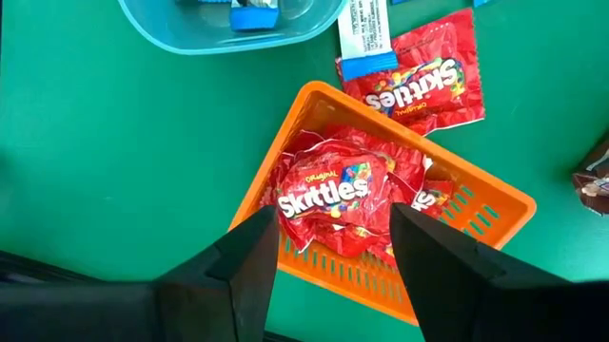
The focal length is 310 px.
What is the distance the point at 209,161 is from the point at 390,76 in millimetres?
138

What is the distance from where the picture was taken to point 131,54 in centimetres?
20.0

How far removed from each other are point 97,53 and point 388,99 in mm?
191

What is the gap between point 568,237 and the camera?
9.85 inches

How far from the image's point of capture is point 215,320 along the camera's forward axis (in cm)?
5.2

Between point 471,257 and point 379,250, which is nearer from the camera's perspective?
point 471,257

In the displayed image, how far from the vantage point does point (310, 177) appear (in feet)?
0.60

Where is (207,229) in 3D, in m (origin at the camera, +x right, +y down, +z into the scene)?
(-0.077, 0.048, 0.252)

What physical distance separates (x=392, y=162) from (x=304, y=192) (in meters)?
0.06

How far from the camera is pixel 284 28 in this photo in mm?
174

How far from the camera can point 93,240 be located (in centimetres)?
25.8

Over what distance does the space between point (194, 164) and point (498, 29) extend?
0.22 meters

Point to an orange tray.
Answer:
[461, 180]

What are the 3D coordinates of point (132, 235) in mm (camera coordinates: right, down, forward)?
(-141, 53, 255)

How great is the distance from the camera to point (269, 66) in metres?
0.20

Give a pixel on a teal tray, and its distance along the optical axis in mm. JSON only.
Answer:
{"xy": [176, 33], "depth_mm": 157}

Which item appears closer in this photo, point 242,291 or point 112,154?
point 242,291

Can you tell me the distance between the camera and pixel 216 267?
0.06 metres

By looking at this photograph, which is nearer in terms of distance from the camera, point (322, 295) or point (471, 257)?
point (471, 257)
